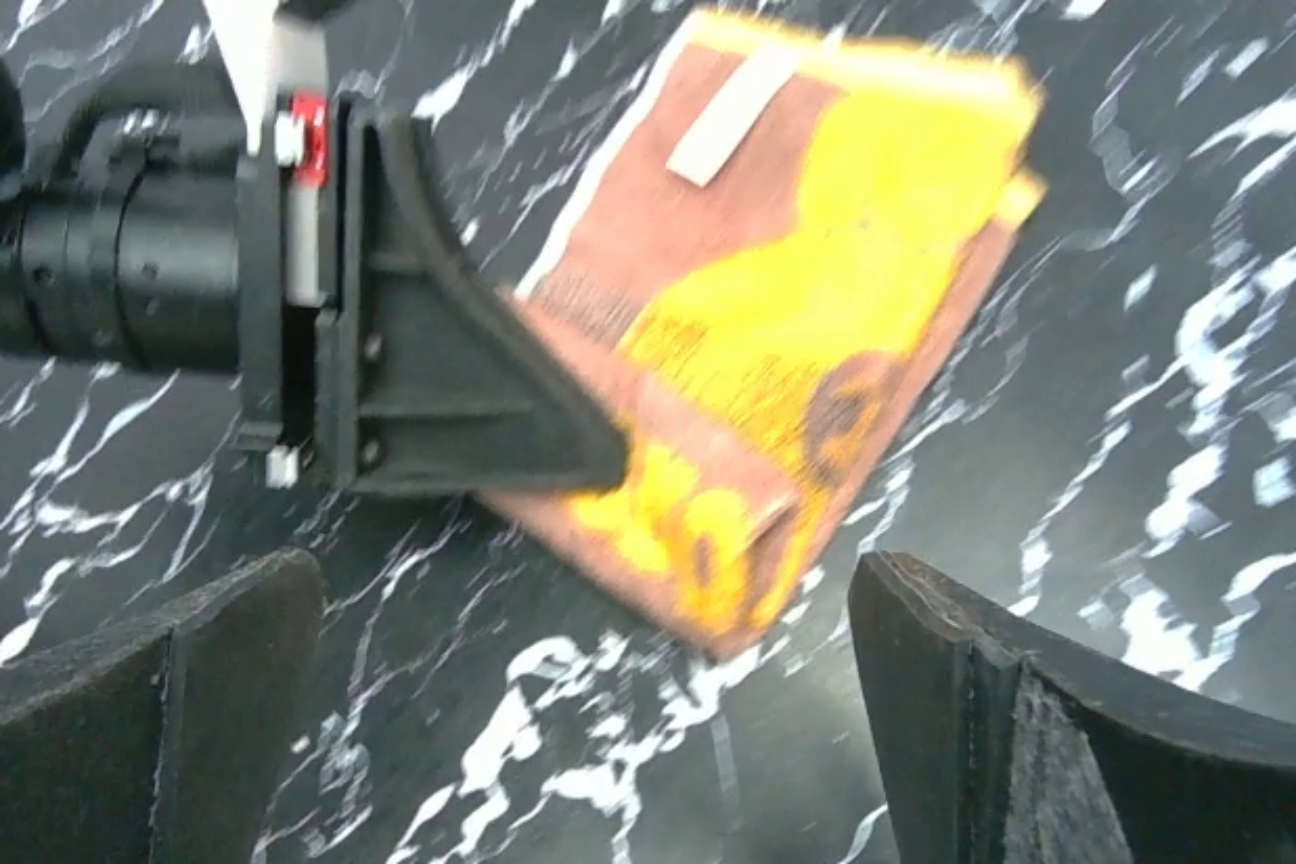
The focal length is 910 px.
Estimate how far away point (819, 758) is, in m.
0.252
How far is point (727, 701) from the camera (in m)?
0.262
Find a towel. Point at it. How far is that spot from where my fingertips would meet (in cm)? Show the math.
Where the fingertips would meet: at (583, 568), depth ~ 14.9 cm
Towel: at (752, 287), depth ~ 28.7 cm
Forward = object depth - fingertip depth = 28.7 - 14.9 = 13.8 cm
Right of the fingertips ~ 4.6 cm
Down from the fingertips ~ -7.3 cm
Straight-line distance = sqrt(forward**2 + right**2 + down**2) = sqrt(13.8**2 + 4.6**2 + (-7.3)**2) = 16.3 cm
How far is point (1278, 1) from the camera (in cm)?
30.7
